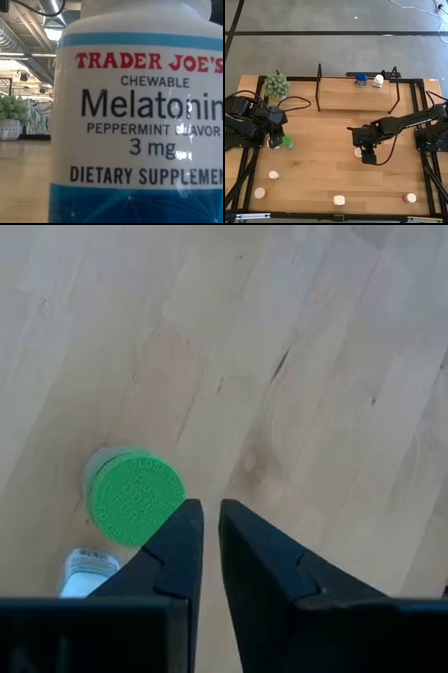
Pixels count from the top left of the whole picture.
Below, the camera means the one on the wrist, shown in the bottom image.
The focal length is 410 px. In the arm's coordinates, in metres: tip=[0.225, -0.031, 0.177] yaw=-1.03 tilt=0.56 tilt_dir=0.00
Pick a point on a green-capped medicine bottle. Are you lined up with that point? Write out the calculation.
Green-capped medicine bottle: pixel (137, 498)
Going straight down, the gripper lands at: (139, 515)
Offset right in the image ~ -0.001 m
Offset up in the image ~ 0.008 m
Image right, in the arm's axes = (cos(yaw), sin(yaw)) = (cos(-1.03), sin(-1.03)) = (0.515, -0.857)
Image up, in the arm's axes = (-sin(yaw), cos(yaw)) = (0.857, 0.515)
Move = offset right * image right + offset up * image up = -0.001 * (0.515, -0.857) + 0.008 * (0.857, 0.515) = (0.006, 0.005) m
Goal = tip + move = (0.225, -0.031) + (0.006, 0.005) = (0.231, -0.026) m
Length of the move = sqrt(0.006**2 + 0.005**2) = 0.008 m
Lined up (within 0.02 m)? 0.008 < 0.02, so yes
